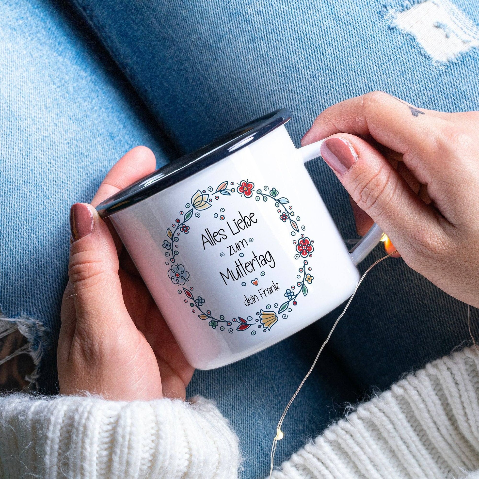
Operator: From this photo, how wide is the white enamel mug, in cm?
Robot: 8.6 centimeters
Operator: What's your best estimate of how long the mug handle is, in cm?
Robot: 5.4 centimeters
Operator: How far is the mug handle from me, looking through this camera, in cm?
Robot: 26.3 centimeters
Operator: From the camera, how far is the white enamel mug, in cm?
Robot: 22.8 centimeters
